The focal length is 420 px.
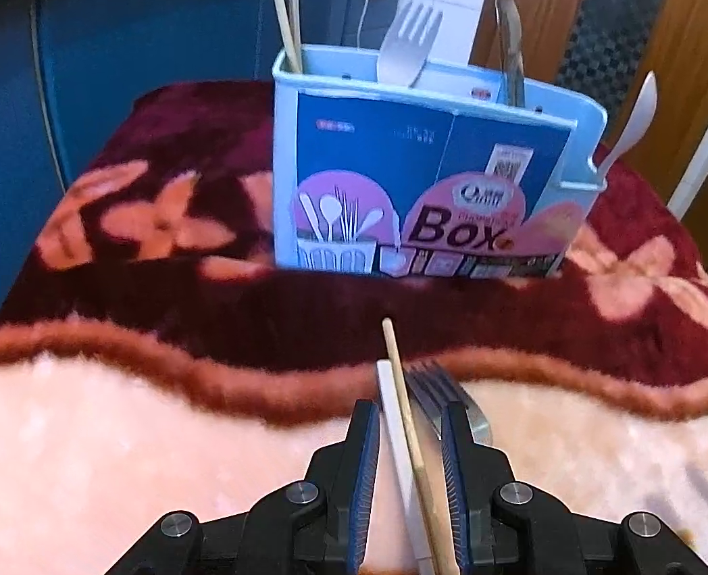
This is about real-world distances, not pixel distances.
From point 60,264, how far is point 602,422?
35.2 cm

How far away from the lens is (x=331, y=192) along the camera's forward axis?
197mm

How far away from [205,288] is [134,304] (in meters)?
0.043

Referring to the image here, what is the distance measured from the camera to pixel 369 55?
0.677 feet

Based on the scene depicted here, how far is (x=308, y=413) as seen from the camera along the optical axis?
17.4cm

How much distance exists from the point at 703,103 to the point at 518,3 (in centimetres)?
71.2

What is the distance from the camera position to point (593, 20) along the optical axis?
973 millimetres

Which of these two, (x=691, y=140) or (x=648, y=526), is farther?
(x=691, y=140)

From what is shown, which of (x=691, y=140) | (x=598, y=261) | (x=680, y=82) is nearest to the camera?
(x=598, y=261)

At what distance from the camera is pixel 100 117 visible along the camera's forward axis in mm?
504

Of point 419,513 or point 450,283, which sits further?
point 450,283

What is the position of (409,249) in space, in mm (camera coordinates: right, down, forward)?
(30, -21, 224)

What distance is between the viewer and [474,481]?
0.263 ft

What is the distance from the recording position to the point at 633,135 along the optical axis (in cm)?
17.6

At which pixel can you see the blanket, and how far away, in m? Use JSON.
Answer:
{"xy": [86, 451], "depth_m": 0.148}

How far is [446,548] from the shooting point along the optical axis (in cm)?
13.5

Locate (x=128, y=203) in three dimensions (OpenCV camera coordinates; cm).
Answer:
(-16.9, -6.2, 27.4)

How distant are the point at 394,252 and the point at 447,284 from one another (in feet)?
0.129
